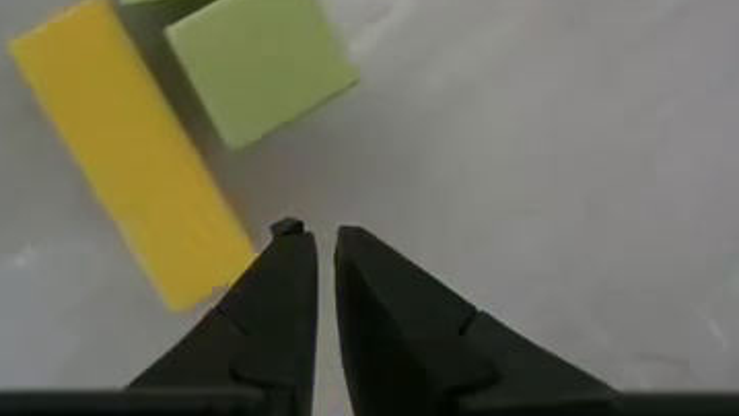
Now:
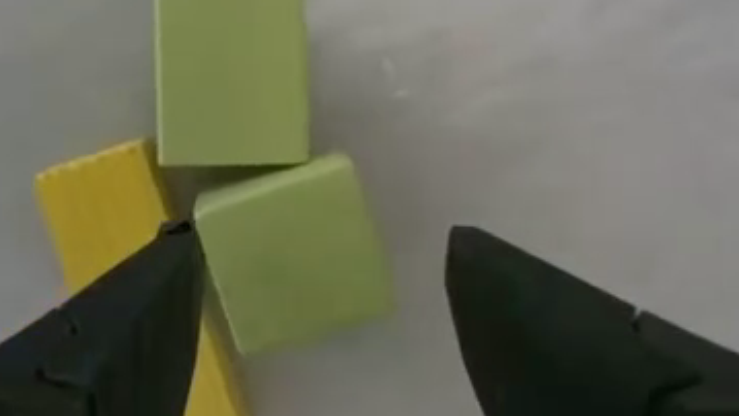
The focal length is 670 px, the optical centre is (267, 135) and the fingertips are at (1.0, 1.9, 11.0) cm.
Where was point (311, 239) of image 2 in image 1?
[273, 36]
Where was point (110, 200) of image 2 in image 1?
[83, 50]
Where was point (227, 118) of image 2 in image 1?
out of view
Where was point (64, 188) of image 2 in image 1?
[38, 48]
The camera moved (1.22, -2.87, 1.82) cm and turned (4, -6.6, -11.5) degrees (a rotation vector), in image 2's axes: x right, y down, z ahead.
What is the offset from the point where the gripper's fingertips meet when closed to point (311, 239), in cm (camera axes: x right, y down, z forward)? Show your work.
In image 1: (273, 36)
Lens distortion: small
Corrected for the turn = (273, 36) rotated by (-4, 6.6, 11.5) degrees = (365, 93)
Disparity in y = 93 - 239 = -146 px
Pixels from centre = 93 - 135 = -42 px
Depth = (focal length * move down - pixels from centre * move ahead) / disparity = (670 * (-2.87) - (-42) * 1.82) / (-146) = (-1922.9 - (-76.44)) / (-146) = -1846.46 / (-146) = 12.6 cm
Right of the camera = (x - centre x) * depth / focal length = (311 - 267) * 12.6 / 670 = 0.8 cm
Down from the camera = (y - centre y) * depth / focal length = (239 - 135) * 12.6 / 670 = 2.0 cm
From the fingertips = (right, down, depth) - fingertips = (0.8, 2.0, 12.6) - (1.0, 1.9, 11.0) = (-0.2, 0.1, 1.6) cm
Is that point where the fingertips would close? no
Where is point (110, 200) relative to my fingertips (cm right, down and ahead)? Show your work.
In image 1: (83, 50)
Lens distortion: small
Corrected for the turn = (83, 50) rotated by (-4, 6.6, 11.5) degrees = (180, 72)
Disparity in y = 72 - 200 = -128 px
Pixels from centre = 72 - 135 = -63 px
Depth = (focal length * move down - pixels from centre * move ahead) / disparity = (670 * (-2.87) - (-63) * 1.82) / (-128) = (-1922.9 - (-114.66)) / (-128) = -1808.24 / (-128) = 14.1 cm
Right of the camera = (x - centre x) * depth / focal length = (110 - 267) * 14.1 / 670 = -3.3 cm
Down from the camera = (y - centre y) * depth / focal length = (200 - 135) * 14.1 / 670 = 1.4 cm
From the fingertips = (right, down, depth) - fingertips = (-3.3, 1.4, 14.1) - (1.0, 1.9, 11.0) = (-4.3, -0.5, 3.1) cm
Is that point where the fingertips would close? no
